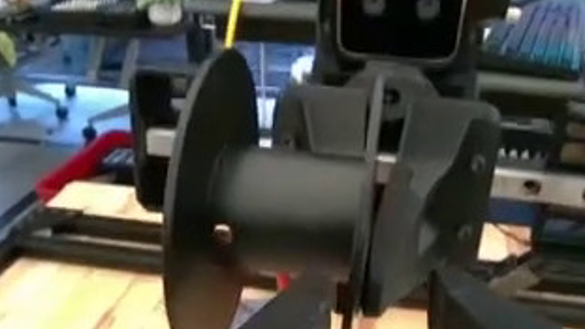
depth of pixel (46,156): 117 in
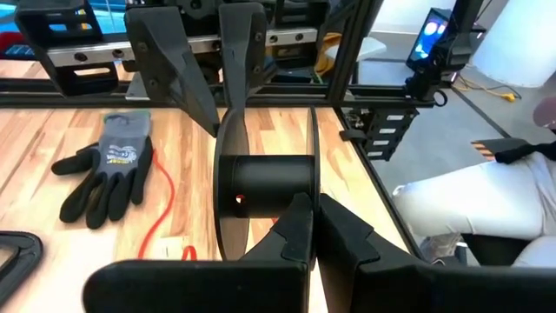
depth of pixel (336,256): 3 in
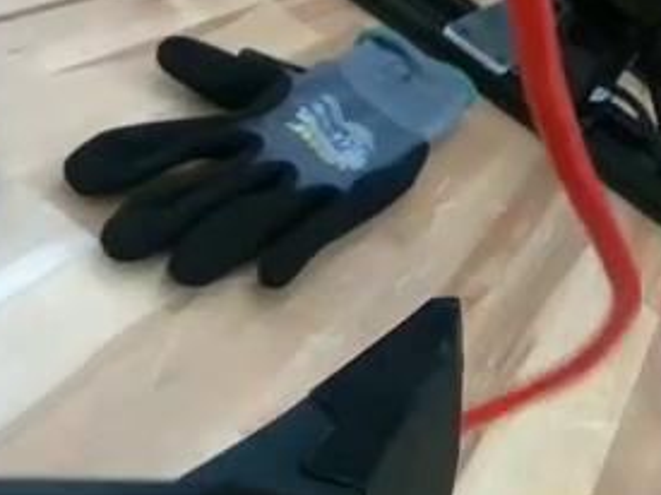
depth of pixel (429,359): 3 in
